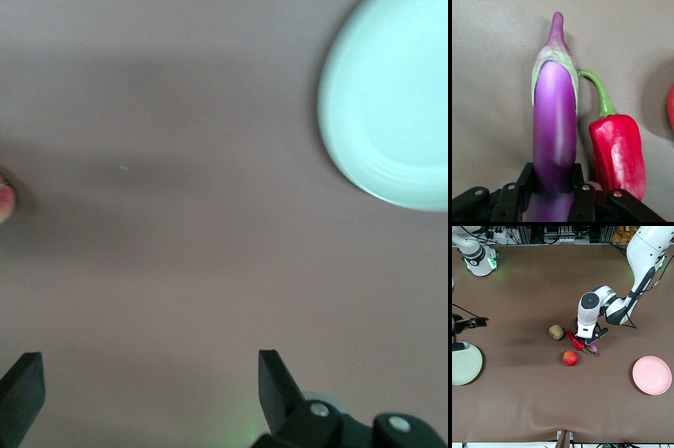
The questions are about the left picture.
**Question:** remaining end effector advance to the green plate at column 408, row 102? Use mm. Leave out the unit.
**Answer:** 192

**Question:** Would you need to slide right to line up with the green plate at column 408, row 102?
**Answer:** Yep

